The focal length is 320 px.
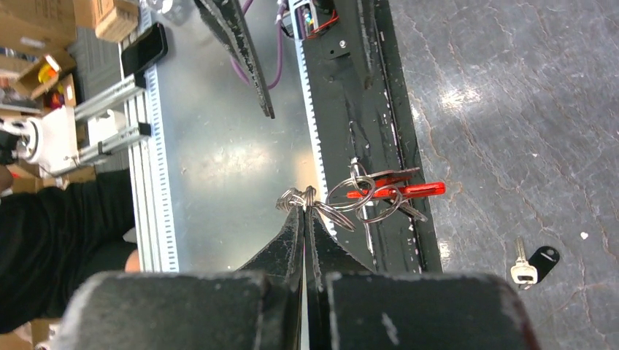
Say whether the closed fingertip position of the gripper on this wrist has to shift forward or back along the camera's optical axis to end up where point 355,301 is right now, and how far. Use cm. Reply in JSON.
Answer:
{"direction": "back", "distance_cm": 11.7}

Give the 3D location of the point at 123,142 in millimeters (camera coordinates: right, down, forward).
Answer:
(-409, -73, 692)

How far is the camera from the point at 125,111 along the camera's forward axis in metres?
0.73

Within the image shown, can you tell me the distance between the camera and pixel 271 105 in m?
0.15

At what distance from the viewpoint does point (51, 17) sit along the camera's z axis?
7.408ft

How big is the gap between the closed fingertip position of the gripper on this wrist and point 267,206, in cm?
38.9

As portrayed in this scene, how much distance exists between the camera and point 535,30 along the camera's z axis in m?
0.36

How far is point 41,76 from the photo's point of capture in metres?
2.31

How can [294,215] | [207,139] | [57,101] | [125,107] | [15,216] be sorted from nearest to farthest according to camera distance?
[294,215], [207,139], [125,107], [15,216], [57,101]

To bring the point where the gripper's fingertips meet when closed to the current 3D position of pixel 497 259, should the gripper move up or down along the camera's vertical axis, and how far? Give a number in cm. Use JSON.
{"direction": "down", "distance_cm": 8.3}

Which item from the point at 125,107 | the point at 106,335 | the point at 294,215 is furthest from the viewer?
the point at 125,107

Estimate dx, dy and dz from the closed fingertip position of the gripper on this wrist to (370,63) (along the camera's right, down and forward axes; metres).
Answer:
(0.031, -0.071, -0.001)

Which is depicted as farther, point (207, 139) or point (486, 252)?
point (207, 139)

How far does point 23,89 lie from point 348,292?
3185mm

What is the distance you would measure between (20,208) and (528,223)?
114.7 centimetres

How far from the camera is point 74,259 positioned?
2.886ft

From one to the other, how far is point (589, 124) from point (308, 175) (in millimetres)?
347

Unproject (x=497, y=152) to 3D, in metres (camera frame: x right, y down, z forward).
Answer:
(0.228, -0.029, 0.376)

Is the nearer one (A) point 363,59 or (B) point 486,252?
(A) point 363,59

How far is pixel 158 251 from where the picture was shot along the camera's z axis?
0.66 meters

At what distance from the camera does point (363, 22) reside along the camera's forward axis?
0.14 metres

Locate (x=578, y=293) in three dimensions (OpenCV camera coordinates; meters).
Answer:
(0.293, 0.128, 0.338)

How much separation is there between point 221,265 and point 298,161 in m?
0.25

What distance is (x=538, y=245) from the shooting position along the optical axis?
14.00 inches

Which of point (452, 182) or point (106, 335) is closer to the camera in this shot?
point (106, 335)

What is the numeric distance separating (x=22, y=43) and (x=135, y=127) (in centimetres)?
255.6

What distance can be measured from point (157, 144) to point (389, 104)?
492 mm
